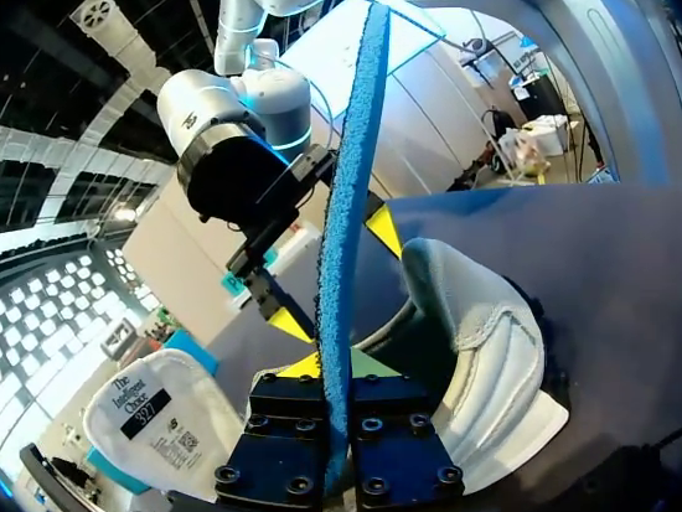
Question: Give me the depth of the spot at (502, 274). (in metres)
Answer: 0.21 metres

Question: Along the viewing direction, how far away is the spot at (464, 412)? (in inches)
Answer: 3 inches

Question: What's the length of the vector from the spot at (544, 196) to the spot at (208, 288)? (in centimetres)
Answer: 254 centimetres

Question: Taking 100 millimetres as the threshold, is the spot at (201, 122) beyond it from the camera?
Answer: yes

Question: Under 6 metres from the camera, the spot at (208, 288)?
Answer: yes

